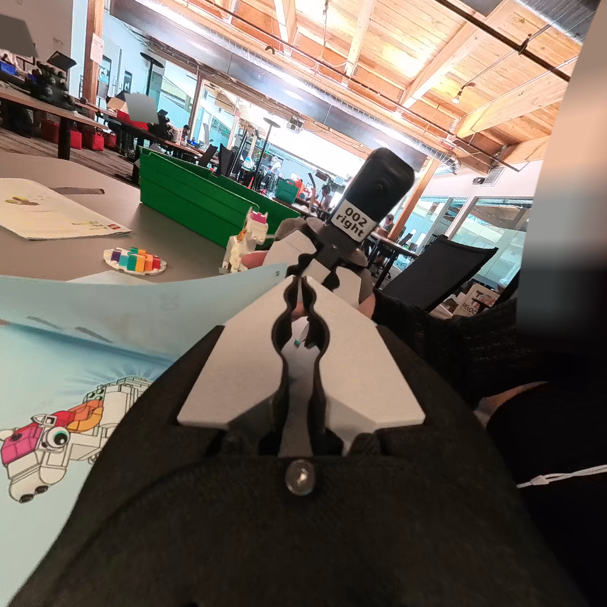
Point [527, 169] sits 4.59 m from the camera.
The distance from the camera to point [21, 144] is 3.24 m.
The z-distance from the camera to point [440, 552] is 0.04 m.
